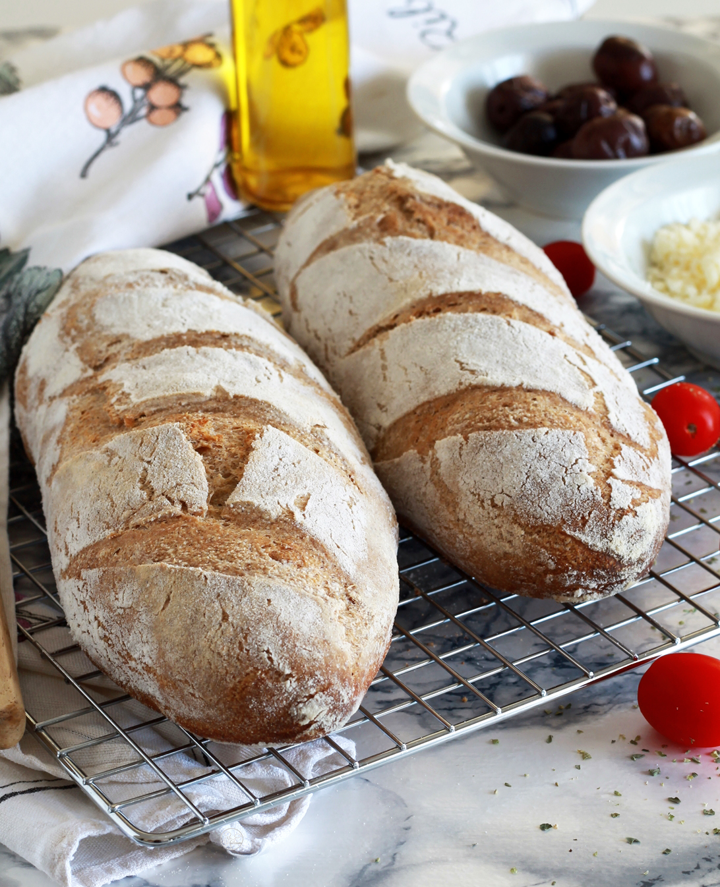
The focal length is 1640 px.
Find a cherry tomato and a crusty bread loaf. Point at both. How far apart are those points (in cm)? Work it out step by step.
Cherry tomato: at (571, 264), depth ≈ 75.1 cm
Crusty bread loaf: at (207, 505), depth ≈ 56.4 cm
Offset across the image ≈ 18.2 cm
Depth offset = 75.1 - 56.4 = 18.7 cm
Distance = sqrt(offset across the image^2 + depth offset^2) = sqrt(18.2^2 + 18.7^2) = 26.1 cm
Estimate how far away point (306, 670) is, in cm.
53.4
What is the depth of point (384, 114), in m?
0.854
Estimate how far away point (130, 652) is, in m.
0.548
